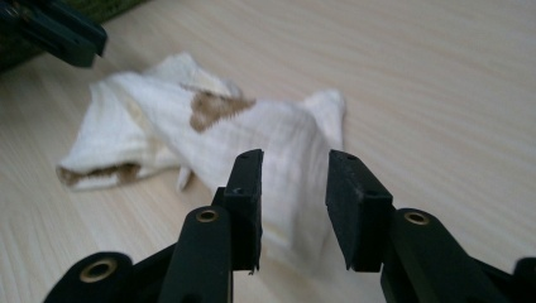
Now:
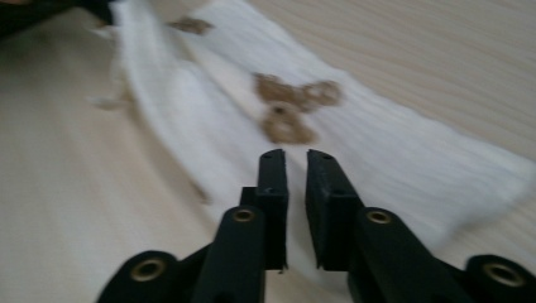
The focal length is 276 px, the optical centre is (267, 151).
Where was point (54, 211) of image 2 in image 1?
[75, 215]
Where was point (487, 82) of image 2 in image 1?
[448, 83]
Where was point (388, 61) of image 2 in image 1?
[363, 69]
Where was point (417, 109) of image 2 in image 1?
[390, 108]
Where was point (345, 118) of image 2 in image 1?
[328, 119]
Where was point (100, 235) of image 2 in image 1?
[118, 232]
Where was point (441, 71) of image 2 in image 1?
[409, 75]
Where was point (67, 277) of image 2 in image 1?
hidden
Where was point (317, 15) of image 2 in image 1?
[300, 32]
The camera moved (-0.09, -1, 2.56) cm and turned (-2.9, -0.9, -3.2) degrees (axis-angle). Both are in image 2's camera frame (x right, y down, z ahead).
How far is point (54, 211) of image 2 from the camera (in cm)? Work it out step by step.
Same point in image 1: (75, 215)
Lens distortion: small
Without the rotation = (75, 215) rotated by (2.9, 0.9, 3.2) degrees = (80, 189)
Parallax in x = 80 − 54 = 26 px
Pixels from centre = 80 − 267 = -187 px
Depth = (focal length × move right − pixels from centre × move ahead) / parallax = (276 × (-0.09) − (-187) × 2.56) / 26 = (-24.84 − (-478.72)) / 26 = 453.88 / 26 = 17.5 cm
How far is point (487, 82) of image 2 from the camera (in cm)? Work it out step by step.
Same point in image 1: (448, 83)
Lens distortion: small
Without the rotation = (448, 83) rotated by (2.9, 0.9, 3.2) degrees = (461, 78)
Parallax in x = 461 − 487 = -26 px
Pixels from centre = 461 − 267 = 194 px
Depth = (focal length × move right − pixels from centre × move ahead) / parallax = (276 × (-0.09) − 194 × 2.56) / (-26) = (-24.84 − 496.64) / (-26) = -521.48 / (-26) = 20.1 cm
